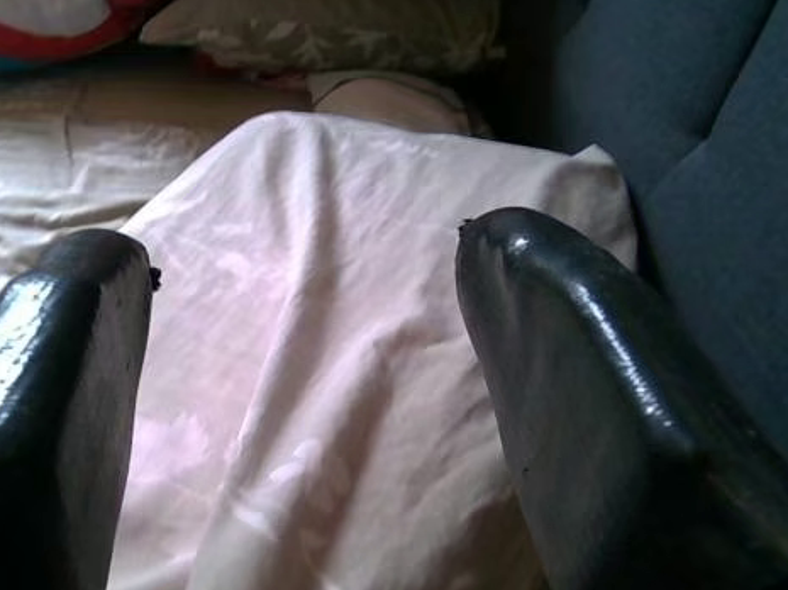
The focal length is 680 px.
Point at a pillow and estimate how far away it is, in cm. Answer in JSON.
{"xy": [427, 21], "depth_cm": 78.4}
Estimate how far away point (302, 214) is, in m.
0.489
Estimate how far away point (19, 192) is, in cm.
68.7
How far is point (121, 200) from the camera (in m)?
0.677
